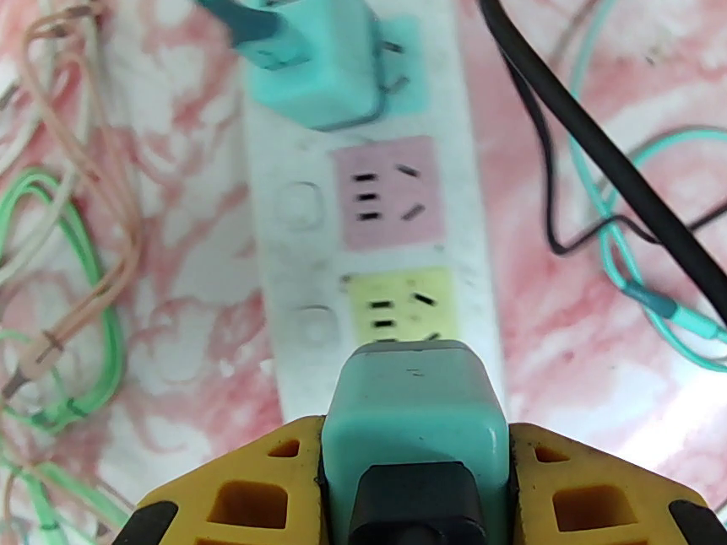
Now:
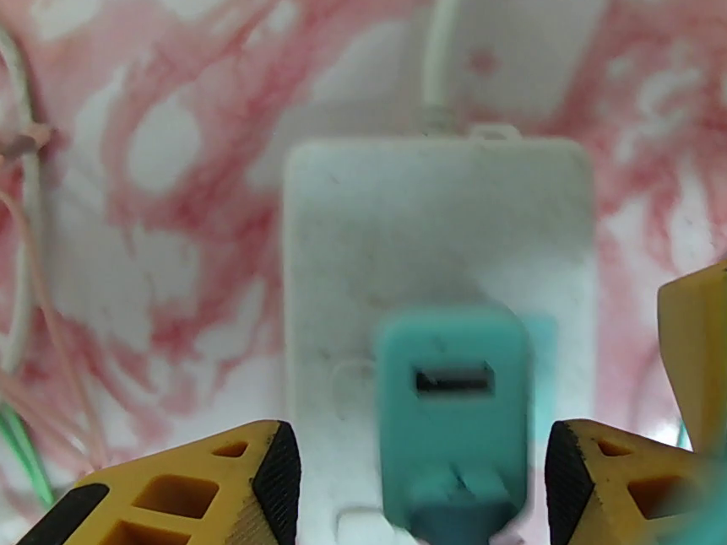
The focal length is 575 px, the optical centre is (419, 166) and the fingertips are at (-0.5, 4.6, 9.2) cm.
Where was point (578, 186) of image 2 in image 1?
out of view
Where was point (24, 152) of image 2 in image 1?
[85, 15]
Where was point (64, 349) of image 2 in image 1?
[113, 151]
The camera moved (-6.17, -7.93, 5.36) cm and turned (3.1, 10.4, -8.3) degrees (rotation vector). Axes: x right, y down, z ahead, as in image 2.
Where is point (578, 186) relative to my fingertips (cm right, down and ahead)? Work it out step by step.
In image 1: out of view, so can't triangulate
Depth by eye ≈ 13.9 cm
Right of the camera ≈ 4.0 cm
Down from the camera ≈ 0.5 cm
Offset = (right, down, depth) - fingertips = (4.0, 0.5, 13.9) - (-0.5, 4.6, 9.2) = (4.5, -4.1, 4.7) cm
Between the fingers? no
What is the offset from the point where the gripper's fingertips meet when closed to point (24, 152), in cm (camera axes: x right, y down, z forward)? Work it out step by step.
In image 1: (85, 15)
Lens distortion: too large to triangulate
Depth by eye ≈ 14.3 cm
Right of the camera ≈ -12.1 cm
Down from the camera ≈ -0.4 cm
Offset = (right, down, depth) - fingertips = (-12.1, -0.4, 14.3) - (-0.5, 4.6, 9.2) = (-11.6, -5.0, 5.1) cm
Between the fingers? no
